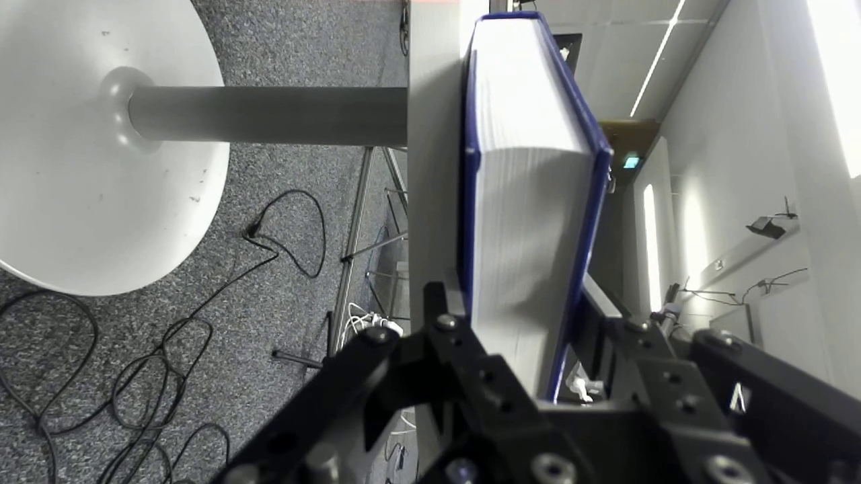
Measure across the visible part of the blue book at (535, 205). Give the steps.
True size ≈ 4.0 cm
Endpoints: (463, 203), (600, 208)
Size in the image = √((600 - 463)² + (208 - 203)²) = 137 px
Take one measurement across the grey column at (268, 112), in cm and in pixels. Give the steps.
True size ≈ 8.3 cm
Endpoints: (268, 87), (268, 142)
Size in the image = 142 - 87 = 55 px
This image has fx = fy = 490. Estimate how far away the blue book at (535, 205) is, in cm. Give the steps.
Depth = focal length × true size / size in the image = 490 × 4.0 / 137 = 14.3 cm
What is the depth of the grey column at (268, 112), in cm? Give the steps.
Depth = focal length × true size / size in the image = 490 × 8.3 / 55 = 73.9 cm
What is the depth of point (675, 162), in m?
4.75
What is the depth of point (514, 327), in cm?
16.4
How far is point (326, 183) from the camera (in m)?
1.72
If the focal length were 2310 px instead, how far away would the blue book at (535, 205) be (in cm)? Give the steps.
Depth = focal length × true size / size in the image = 2310 × 4.0 / 137 = 67.4 cm
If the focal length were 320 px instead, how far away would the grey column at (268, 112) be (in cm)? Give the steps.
Depth = focal length × true size / size in the image = 320 × 8.3 / 55 = 48.3 cm
